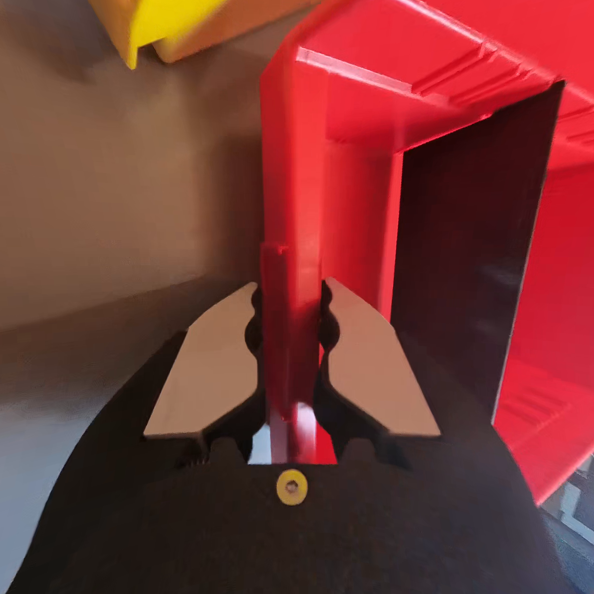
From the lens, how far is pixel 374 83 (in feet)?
0.319

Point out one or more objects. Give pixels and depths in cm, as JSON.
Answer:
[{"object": "red bin", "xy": [352, 100], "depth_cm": 10.7}]

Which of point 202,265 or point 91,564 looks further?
point 202,265

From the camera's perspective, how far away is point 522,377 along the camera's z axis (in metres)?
0.254

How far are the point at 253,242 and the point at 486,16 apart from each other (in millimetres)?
112

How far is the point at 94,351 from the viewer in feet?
0.387

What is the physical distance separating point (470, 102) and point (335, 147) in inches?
2.45

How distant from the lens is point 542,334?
26.1 cm

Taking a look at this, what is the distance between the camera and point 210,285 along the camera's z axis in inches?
5.39

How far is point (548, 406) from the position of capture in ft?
0.722

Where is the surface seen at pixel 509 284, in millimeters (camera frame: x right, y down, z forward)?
(99, -6, 125)

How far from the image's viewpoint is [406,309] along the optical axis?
0.179 m

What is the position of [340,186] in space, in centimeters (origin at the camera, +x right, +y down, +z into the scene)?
(2.5, -6.5, 15.7)

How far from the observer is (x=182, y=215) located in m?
0.124

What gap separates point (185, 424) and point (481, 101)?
16.2 cm

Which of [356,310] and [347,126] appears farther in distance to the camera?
[347,126]

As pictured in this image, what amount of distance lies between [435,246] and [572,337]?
0.200 metres

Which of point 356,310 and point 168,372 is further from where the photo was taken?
point 356,310
